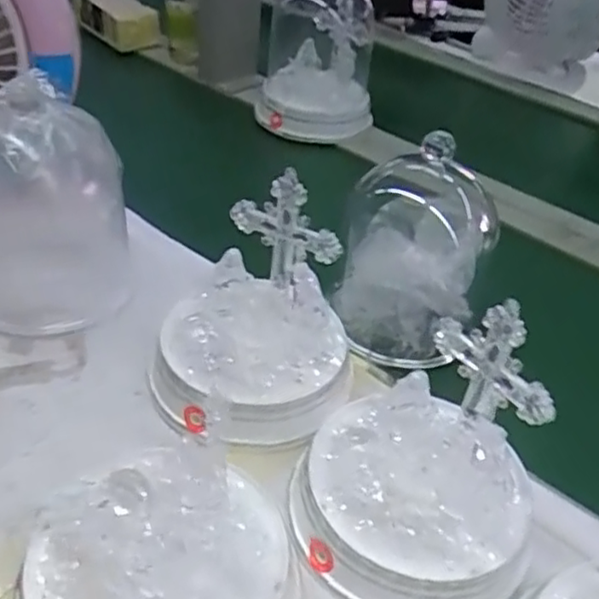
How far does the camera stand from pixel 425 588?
370 millimetres

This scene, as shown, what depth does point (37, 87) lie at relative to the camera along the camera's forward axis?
46.1 centimetres

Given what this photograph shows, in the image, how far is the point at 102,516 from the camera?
1.233 ft

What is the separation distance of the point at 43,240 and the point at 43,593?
0.31 metres

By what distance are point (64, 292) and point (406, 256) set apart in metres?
0.28

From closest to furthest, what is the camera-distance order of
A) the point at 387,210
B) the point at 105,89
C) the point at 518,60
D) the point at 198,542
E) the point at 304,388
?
the point at 198,542 → the point at 304,388 → the point at 387,210 → the point at 105,89 → the point at 518,60

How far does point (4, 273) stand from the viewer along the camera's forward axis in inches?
22.70

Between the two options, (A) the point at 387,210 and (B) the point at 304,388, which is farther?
(A) the point at 387,210

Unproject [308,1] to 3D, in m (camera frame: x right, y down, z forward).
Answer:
(0.011, -0.354, 0.811)

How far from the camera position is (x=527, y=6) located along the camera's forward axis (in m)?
1.04

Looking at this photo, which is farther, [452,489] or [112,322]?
[112,322]

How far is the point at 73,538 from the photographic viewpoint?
0.37 meters

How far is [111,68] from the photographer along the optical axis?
998mm

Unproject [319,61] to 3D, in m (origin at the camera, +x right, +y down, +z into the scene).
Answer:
(0.027, -0.309, 0.888)

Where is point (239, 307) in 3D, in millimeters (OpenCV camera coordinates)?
(-46, 6, 517)

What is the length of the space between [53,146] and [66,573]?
0.28 m

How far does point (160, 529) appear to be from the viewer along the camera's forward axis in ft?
1.24

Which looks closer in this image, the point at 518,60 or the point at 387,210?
the point at 387,210

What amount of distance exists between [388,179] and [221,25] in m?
0.54

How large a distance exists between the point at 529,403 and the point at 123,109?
0.78 m

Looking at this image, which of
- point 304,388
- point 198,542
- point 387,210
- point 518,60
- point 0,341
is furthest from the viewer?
point 518,60

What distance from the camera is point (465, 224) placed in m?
0.53

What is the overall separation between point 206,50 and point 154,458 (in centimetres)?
73.3
